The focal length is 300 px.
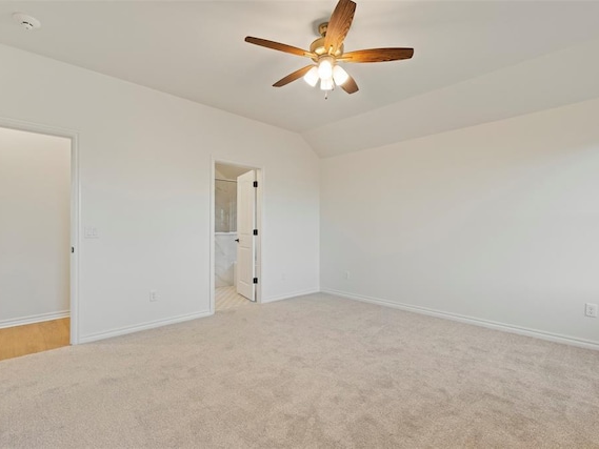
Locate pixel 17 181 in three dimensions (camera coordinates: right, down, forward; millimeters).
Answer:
(-3332, -509, 3542)

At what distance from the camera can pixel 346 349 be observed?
2.88 metres

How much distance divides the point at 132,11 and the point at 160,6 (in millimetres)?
230

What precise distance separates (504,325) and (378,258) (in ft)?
5.73

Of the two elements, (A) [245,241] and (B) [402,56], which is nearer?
(B) [402,56]

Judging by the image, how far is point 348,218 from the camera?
502 cm

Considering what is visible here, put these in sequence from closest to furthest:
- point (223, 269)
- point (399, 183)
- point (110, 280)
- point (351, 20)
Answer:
point (351, 20)
point (110, 280)
point (399, 183)
point (223, 269)

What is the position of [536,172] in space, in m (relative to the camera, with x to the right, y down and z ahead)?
(2.54, -0.55, 3.27)

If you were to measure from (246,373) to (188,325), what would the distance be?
4.72 feet

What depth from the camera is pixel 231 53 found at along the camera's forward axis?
266 centimetres

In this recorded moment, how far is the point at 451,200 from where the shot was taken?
3903mm

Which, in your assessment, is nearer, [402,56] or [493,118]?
[402,56]

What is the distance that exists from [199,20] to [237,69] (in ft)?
2.36

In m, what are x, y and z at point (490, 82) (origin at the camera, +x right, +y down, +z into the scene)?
(1.95, -1.46, 3.12)

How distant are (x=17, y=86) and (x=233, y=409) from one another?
10.7 ft

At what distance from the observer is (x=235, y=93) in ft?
11.5

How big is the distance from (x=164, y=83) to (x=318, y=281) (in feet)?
12.5

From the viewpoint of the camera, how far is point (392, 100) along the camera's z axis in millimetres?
3686

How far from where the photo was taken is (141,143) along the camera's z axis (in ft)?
11.1

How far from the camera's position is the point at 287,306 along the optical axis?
440 cm

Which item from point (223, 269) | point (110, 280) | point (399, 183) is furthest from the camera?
point (223, 269)

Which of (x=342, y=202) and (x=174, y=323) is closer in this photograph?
(x=174, y=323)

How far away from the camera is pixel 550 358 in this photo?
2.73 meters
